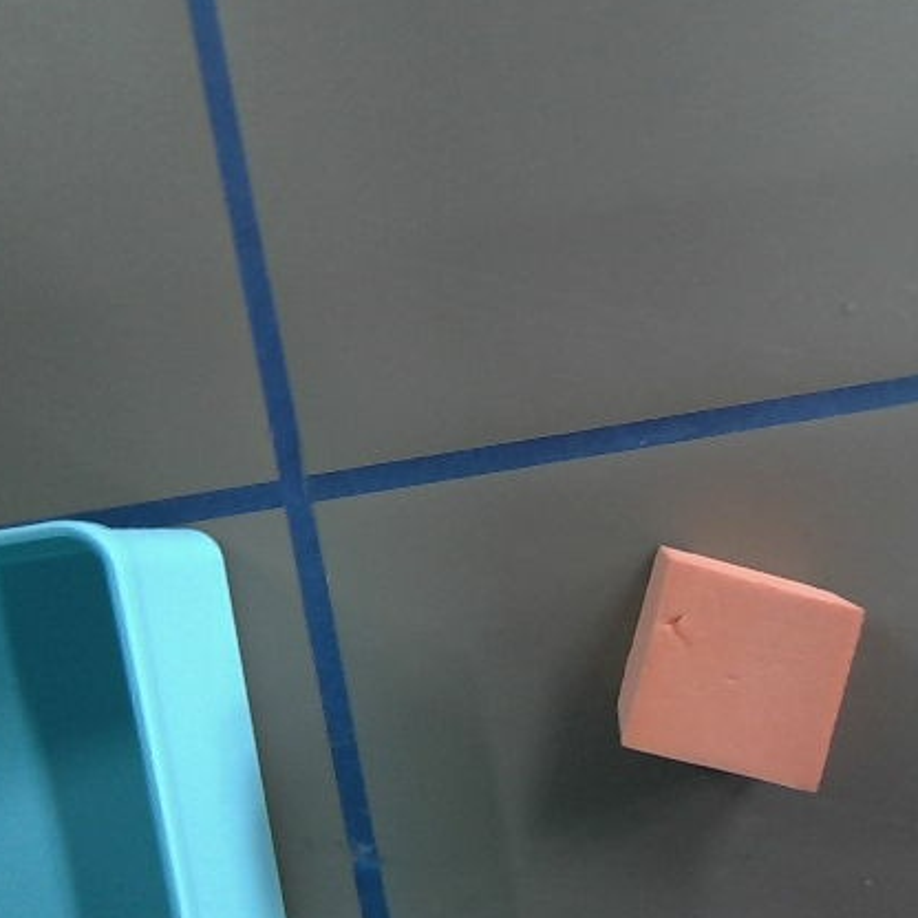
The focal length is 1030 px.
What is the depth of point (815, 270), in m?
0.369
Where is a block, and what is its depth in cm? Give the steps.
Location: (740, 656)
Edges: (712, 767), (762, 575)
Size in pixels = √((762 - 712)² + (767 - 575)²) = 198 px
True size ≈ 6.2 cm
Depth = focal length · true size / size in pixels = 1030 · 6.2 / 198 = 32.3 cm
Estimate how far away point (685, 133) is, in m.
0.366
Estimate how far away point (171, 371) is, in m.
0.365
